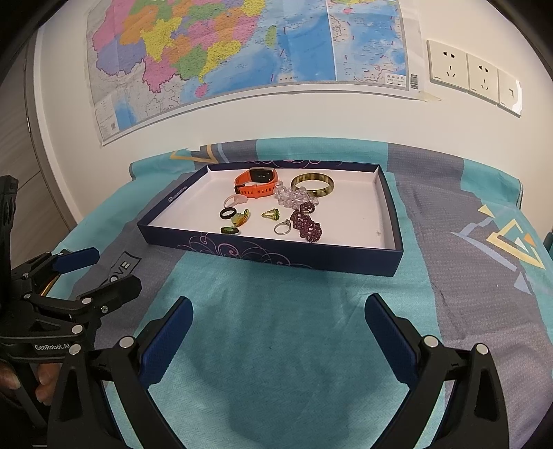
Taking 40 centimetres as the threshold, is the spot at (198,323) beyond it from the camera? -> Nope.
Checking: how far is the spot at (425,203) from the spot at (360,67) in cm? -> Around 25.9 centimetres.
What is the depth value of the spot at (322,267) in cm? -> Around 18.1 centimetres.
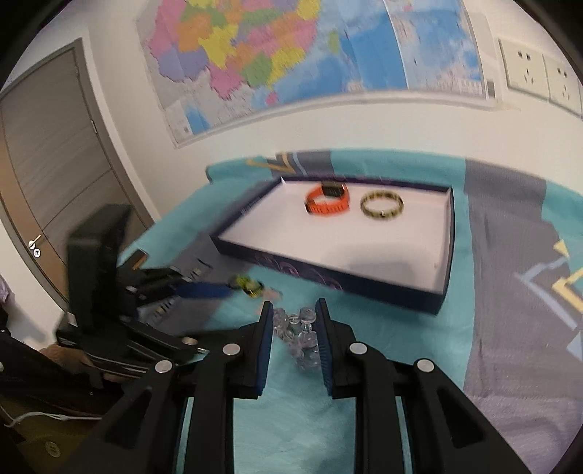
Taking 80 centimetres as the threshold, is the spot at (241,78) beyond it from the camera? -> Nope.
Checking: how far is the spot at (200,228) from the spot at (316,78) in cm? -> Around 36.7 centimetres.
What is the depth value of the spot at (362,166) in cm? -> Around 38.2 centimetres.
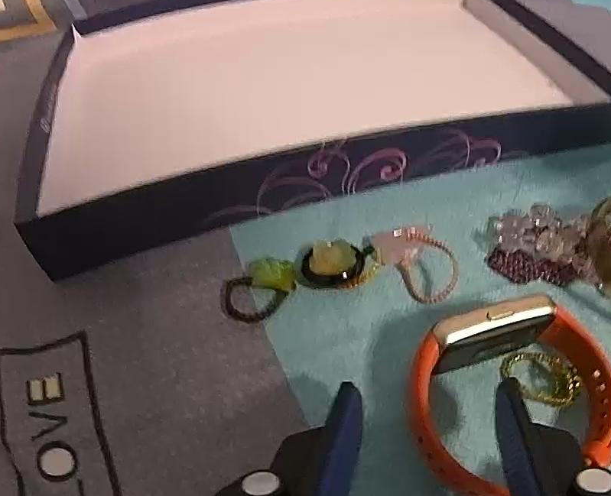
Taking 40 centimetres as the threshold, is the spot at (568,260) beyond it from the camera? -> Nope.
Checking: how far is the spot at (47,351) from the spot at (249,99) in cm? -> Around 15.4 centimetres.
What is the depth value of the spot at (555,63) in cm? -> Around 25.6 centimetres.
